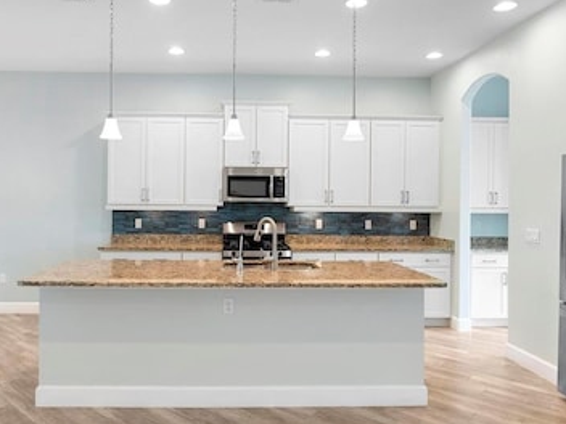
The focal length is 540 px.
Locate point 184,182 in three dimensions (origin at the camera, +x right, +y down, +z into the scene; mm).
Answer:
(-1154, -344, 6136)

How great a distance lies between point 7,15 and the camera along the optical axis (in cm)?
433

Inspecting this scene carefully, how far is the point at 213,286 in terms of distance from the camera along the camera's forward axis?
326 centimetres

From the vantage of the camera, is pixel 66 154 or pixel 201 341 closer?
pixel 201 341

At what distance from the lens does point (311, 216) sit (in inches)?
263

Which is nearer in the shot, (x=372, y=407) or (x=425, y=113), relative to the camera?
(x=372, y=407)

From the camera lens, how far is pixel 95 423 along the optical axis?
10.7 feet

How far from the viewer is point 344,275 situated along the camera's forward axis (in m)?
3.66

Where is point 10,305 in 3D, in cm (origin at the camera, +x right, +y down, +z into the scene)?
(-330, 114, 625)

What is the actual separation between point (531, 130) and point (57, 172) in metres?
5.08

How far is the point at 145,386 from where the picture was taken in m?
3.57

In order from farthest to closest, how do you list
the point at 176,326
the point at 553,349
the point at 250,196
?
the point at 250,196 → the point at 553,349 → the point at 176,326

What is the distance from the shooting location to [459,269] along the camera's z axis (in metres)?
6.14

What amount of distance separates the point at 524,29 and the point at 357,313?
293 cm

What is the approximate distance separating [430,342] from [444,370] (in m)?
0.92

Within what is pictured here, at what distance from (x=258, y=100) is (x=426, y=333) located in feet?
10.7

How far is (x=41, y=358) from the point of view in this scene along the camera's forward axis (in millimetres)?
3512

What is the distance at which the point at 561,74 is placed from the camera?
168 inches

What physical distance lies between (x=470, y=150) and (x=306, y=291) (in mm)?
3371

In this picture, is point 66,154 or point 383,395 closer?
point 383,395

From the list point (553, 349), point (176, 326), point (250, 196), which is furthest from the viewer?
point (250, 196)

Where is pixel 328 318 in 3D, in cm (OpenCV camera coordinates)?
(30, 73, 370)

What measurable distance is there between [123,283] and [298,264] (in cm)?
166
